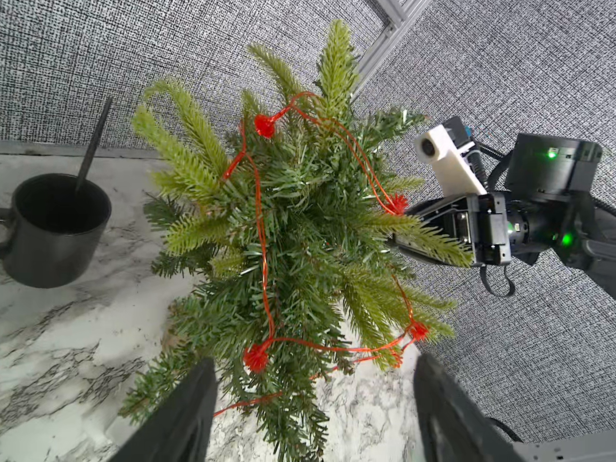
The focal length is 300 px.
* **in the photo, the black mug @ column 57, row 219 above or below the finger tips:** Above.
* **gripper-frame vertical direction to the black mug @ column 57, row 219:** Down.
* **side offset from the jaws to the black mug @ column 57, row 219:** Left: 29.6 centimeters.
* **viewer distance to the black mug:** 34.7 centimeters.
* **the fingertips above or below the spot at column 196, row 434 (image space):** Above.
